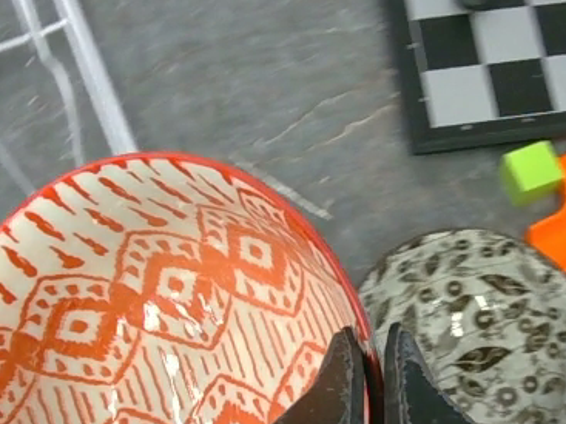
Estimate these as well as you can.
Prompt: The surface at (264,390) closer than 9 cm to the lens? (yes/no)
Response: no

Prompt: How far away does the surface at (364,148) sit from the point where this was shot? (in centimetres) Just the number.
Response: 38.9

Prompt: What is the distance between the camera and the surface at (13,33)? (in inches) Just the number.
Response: 17.4

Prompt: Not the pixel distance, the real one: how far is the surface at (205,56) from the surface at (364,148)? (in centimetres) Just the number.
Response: 11.4

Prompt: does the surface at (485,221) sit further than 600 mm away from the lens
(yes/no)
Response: no

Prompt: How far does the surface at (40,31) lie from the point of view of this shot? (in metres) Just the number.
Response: 0.436

